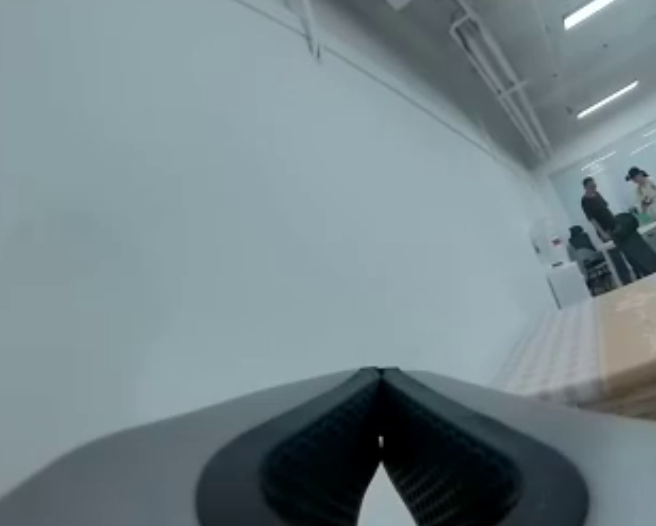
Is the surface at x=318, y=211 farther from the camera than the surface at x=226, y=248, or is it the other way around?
The surface at x=318, y=211
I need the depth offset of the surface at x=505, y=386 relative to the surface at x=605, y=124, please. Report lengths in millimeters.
-3567 mm
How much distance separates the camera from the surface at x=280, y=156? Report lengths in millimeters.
759 mm
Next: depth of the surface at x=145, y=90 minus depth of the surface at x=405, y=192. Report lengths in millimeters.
-596 mm
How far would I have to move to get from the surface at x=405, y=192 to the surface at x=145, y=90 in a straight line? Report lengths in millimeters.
894 mm
